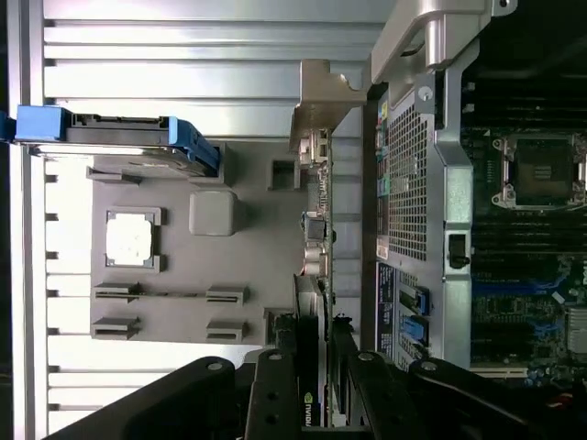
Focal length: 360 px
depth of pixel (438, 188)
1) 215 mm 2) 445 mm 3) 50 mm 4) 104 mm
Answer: 1)
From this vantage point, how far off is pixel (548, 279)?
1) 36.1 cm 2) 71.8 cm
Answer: 1)
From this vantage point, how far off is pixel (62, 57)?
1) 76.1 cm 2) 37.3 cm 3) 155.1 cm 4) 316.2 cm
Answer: 2)
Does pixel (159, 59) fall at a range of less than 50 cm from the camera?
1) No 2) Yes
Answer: 2)
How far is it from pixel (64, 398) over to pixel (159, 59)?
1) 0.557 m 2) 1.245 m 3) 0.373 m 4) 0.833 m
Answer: 3)
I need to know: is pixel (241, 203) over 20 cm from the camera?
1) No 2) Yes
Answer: 2)
